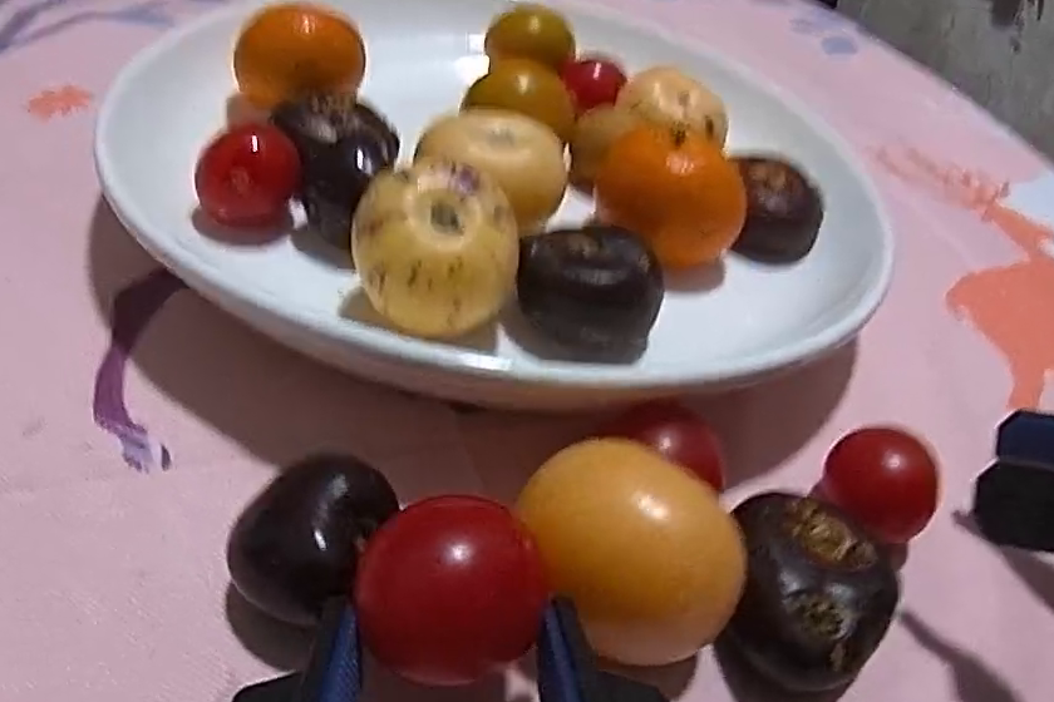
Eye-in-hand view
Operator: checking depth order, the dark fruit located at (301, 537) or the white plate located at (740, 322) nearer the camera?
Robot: the dark fruit
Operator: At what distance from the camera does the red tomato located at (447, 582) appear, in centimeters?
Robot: 11.2 cm
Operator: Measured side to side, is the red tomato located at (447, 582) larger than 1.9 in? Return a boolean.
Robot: false
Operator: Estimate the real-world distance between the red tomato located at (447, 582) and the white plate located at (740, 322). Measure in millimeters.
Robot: 143 mm
